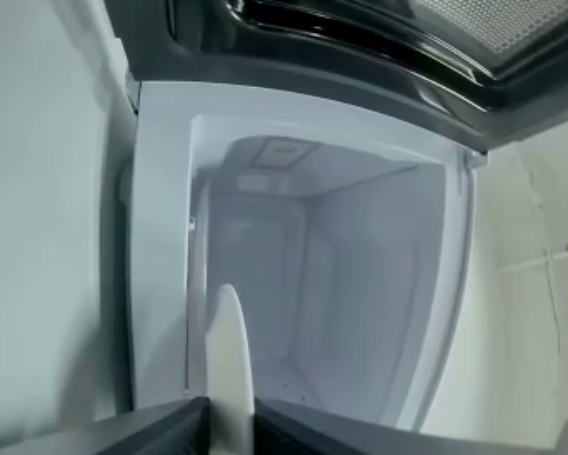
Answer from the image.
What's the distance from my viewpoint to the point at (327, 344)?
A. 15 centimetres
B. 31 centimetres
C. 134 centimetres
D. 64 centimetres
B. 31 centimetres
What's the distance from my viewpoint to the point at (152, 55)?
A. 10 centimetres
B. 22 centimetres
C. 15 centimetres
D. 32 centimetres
A. 10 centimetres
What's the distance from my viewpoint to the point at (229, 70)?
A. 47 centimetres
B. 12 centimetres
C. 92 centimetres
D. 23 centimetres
B. 12 centimetres
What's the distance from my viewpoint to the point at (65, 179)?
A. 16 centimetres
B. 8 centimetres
B. 8 centimetres
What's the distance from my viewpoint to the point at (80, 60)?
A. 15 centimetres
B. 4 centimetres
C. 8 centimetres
C. 8 centimetres
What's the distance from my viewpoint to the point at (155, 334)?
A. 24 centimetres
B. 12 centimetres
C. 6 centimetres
B. 12 centimetres
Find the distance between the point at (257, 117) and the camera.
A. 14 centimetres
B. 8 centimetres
A. 14 centimetres
